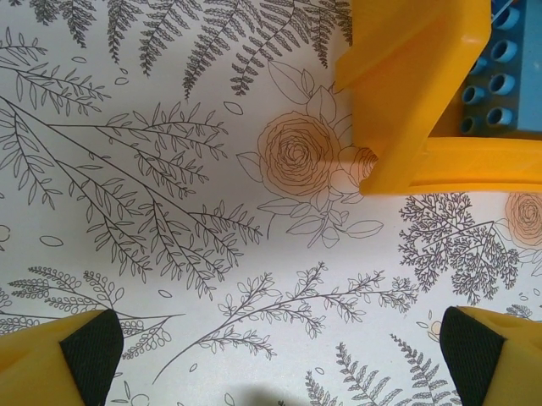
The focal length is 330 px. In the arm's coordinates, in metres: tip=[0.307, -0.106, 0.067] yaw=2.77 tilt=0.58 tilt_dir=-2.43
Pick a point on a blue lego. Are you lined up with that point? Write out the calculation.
Blue lego: pixel (501, 96)
Spot straight below the gripper: (243, 288)
Error right in the image: about 0.118 m
Error up in the image: about 0.087 m
Image right, in the arm's axes = (cos(yaw), sin(yaw)) = (cos(2.77), sin(2.77)) = (-0.932, 0.363)
Image up, in the arm's axes = (-sin(yaw), cos(yaw)) = (-0.363, -0.932)
Move = error right * image right + error up * image up = 0.118 * (-0.932, 0.363) + 0.087 * (-0.363, -0.932) = (-0.142, -0.038) m
Target = tip + move = (0.307, -0.106) + (-0.142, -0.038) = (0.165, -0.144) m
Length of the move = sqrt((-0.142)^2 + (-0.038)^2) = 0.147 m
Lined up (within 0.02 m)? 0.147 >= 0.02, so no
